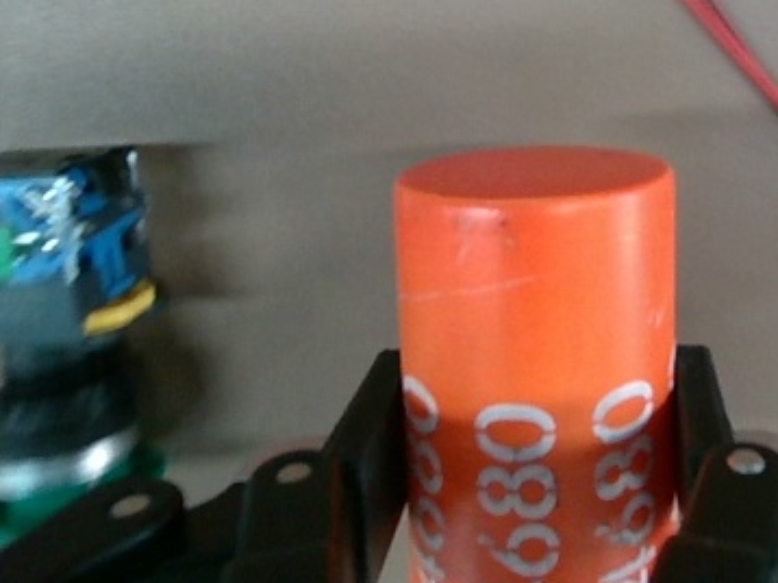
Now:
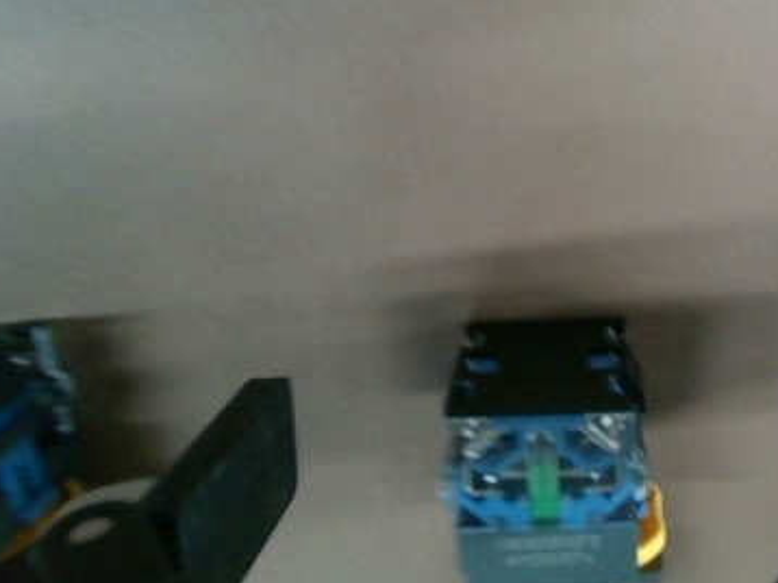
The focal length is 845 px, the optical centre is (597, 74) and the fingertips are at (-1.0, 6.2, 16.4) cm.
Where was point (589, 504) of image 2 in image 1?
[34, 268]
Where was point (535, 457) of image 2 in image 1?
out of view
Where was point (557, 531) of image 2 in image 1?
[6, 291]
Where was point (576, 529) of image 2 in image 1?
[22, 289]
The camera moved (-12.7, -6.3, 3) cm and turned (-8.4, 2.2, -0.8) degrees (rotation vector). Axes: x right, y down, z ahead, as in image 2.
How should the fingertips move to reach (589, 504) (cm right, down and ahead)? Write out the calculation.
Match in image 1: (34, 268)
Lens distortion: small
Corrected for the turn = (34, 268) rotated by (8.4, -2.2, 0.8) degrees = (-3, 136)
Disparity in x = -3 − 589 = -592 px
Pixels from centre = -3 − 597 = -600 px
Depth = (focal length × move right − pixels from centre × move ahead) / disparity = (845 × (-12.7) − (-600) × 3) / (-592) = (-10731.5 − (-1800)) / (-592) = -8931.5 / (-592) = 15.1 cm
Right of the camera = (x − centre x) × depth / focal length = (589 − 597) × 15.1 / 845 = -0.1 cm
Down from the camera = (y − centre y) × depth / focal length = (504 − 74) × 15.1 / 845 = 7.7 cm
From the fingertips = (right, down, depth) − fingertips = (-0.1, 7.7, 15.1) − (-1.0, 6.2, 16.4) = (0.9, 1.5, -1.3) cm
Would the fingertips close on that exact spot? maybe
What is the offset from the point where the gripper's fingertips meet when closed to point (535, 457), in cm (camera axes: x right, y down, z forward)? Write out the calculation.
Match in image 1: out of view, so can't triangulate
Depth ≈ 14.7 cm
Right of the camera = (x − centre x) × depth / focal length = (535 − 597) × 14.7 / 845 = -1.1 cm
Down from the camera = (y − centre y) × depth / focal length = (457 − 74) × 14.7 / 845 = 6.7 cm
From the fingertips = (right, down, depth) − fingertips = (-1.1, 6.7, 14.7) − (-1.0, 6.2, 16.4) = (-0.1, 0.5, -1.7) cm
Would the fingertips close on that exact spot? yes
